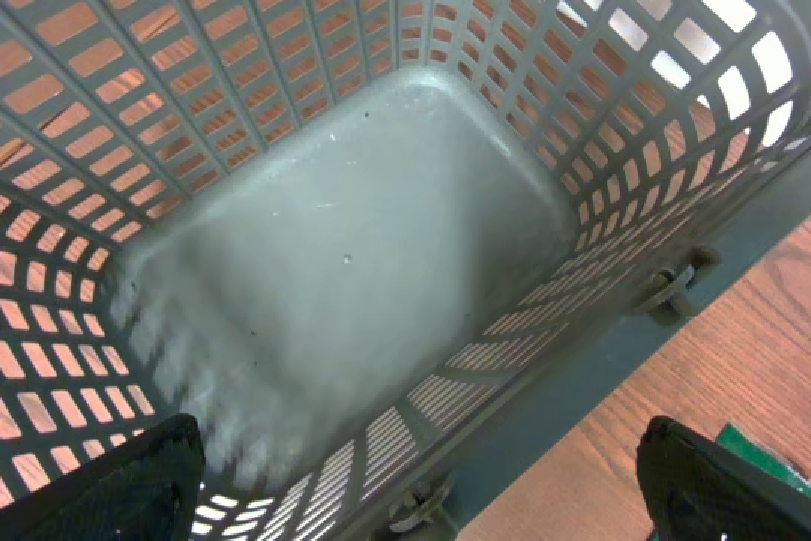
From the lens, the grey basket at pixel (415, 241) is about 0.407m away.
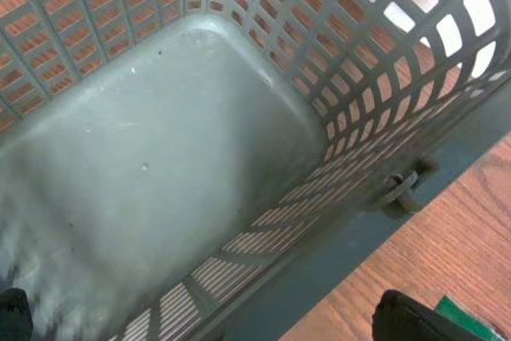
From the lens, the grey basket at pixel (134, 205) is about 0.393m away.
